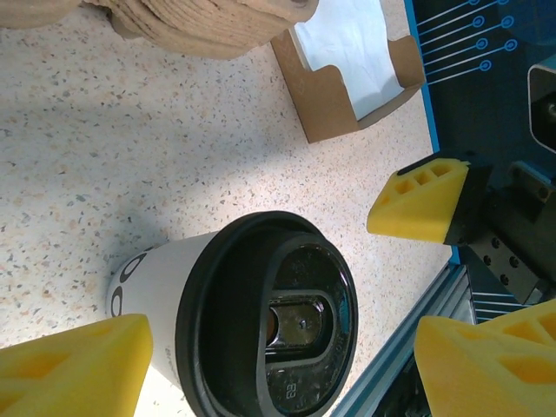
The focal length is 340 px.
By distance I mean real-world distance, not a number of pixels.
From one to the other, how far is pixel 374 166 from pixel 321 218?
0.458ft

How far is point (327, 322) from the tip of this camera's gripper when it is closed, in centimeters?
5.8

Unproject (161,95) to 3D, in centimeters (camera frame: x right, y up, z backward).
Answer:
(-7.9, 7.6, -22.7)

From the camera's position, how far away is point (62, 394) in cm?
5.9

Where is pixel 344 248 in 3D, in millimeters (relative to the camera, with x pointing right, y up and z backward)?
(72, -44, -369)

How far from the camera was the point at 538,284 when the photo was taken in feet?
0.58

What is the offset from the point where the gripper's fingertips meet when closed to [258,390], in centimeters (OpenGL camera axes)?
(-0.7, -2.4, -1.4)

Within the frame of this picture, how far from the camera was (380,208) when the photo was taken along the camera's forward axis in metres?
0.20

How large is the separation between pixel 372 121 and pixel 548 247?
20.1 cm

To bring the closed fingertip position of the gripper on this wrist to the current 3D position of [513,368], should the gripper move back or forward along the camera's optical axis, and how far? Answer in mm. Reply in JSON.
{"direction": "back", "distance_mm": 23}

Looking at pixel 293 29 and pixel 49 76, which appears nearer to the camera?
pixel 49 76

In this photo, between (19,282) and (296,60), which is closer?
(19,282)

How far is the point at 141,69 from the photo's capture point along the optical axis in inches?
8.58

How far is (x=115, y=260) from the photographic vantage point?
0.643 feet

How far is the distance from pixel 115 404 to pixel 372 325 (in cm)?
36.5

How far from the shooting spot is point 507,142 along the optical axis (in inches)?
23.02

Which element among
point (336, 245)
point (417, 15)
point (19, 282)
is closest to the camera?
point (19, 282)

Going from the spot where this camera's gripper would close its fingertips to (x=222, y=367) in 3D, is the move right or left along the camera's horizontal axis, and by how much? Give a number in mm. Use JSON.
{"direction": "left", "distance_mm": 20}

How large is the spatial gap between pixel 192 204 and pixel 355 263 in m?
0.22

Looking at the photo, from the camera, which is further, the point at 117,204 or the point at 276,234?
the point at 117,204

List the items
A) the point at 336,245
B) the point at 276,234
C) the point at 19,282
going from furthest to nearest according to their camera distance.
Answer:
the point at 336,245
the point at 19,282
the point at 276,234

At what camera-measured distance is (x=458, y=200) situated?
0.20 m

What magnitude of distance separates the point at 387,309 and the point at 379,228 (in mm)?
265

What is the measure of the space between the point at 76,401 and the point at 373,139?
0.43m

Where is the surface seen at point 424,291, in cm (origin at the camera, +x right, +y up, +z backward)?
(22.6, -12.8, -51.8)

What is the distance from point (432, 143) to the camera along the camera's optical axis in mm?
628

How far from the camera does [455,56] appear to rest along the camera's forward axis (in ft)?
1.98
